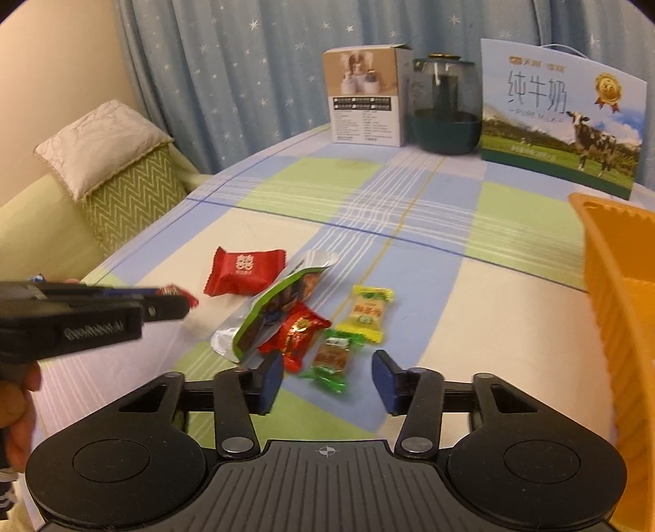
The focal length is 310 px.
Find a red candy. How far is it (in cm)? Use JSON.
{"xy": [242, 274], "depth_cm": 24.8}
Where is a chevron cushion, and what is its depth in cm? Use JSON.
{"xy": [139, 194], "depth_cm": 89.8}
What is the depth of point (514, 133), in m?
0.362
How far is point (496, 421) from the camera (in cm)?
6.0
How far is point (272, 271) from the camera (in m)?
0.257
